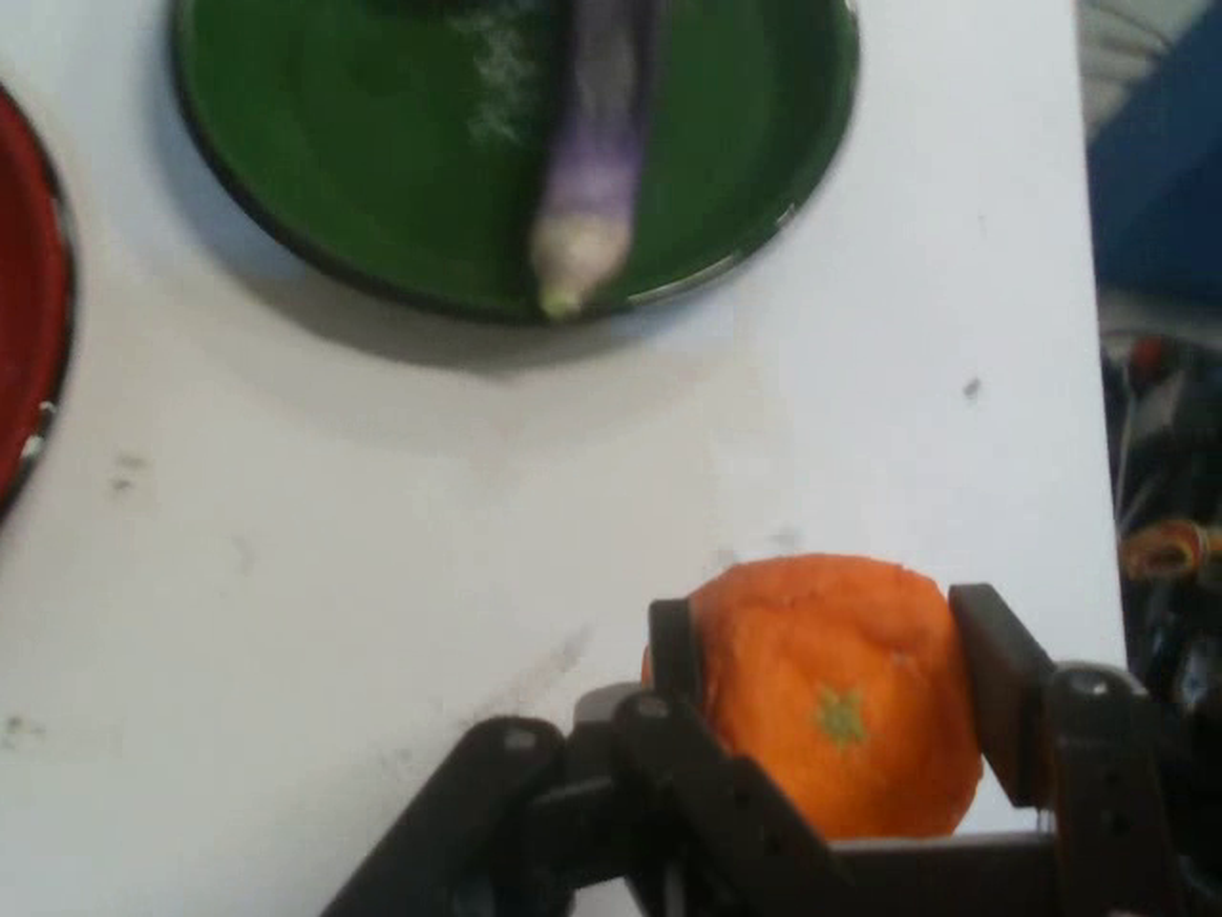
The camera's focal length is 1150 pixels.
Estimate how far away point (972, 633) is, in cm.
16.4
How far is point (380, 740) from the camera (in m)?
0.33
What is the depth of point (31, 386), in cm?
31.2
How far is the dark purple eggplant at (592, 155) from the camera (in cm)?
37.1
